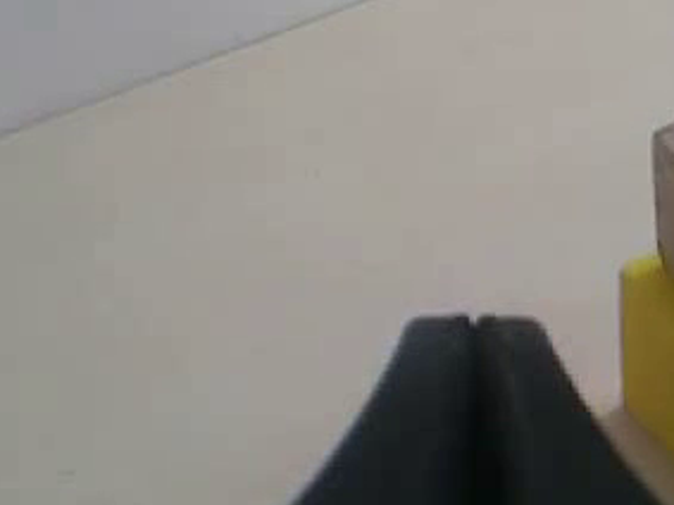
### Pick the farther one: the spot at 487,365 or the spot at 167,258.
Of the spot at 487,365 and the spot at 167,258, the one farther from the camera is the spot at 167,258.

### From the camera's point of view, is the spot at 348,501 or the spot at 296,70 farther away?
Measured from the camera, the farther of the spot at 296,70 and the spot at 348,501 is the spot at 296,70.

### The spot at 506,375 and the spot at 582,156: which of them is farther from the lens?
Out of the spot at 506,375 and the spot at 582,156, the one further from the camera is the spot at 582,156.

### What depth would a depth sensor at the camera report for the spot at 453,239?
In this image, the depth of the spot at 453,239 is roughly 55.3 cm.

